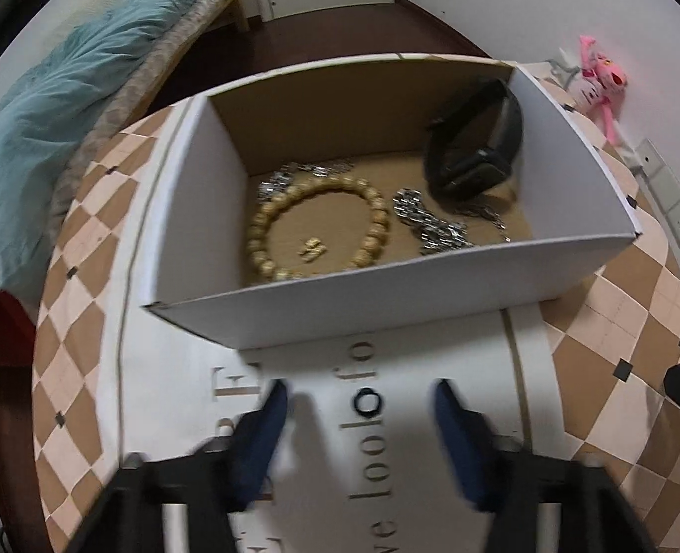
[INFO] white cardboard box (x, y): (358, 295)
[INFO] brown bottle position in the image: no brown bottle in view
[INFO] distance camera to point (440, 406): 9.8 cm
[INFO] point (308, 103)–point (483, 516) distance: 23.0 cm
